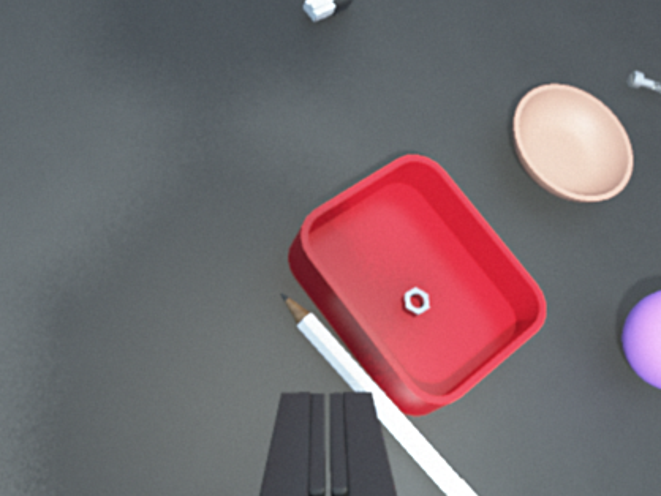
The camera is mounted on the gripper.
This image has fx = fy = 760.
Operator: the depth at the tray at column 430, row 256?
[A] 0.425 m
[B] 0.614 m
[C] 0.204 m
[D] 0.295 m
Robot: [A]
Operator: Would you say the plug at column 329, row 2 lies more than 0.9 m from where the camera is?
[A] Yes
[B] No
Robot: [B]
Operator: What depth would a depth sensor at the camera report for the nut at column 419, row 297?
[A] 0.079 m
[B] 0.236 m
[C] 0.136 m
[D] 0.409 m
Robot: [D]
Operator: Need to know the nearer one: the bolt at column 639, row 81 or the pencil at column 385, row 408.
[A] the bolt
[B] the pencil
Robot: [B]
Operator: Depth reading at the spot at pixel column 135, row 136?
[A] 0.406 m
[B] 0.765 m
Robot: [A]
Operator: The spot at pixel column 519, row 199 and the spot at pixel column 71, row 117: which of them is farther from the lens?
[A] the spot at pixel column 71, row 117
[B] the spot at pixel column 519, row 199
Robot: [B]
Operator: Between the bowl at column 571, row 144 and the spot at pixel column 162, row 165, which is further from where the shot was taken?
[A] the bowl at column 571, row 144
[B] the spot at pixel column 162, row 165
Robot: [A]
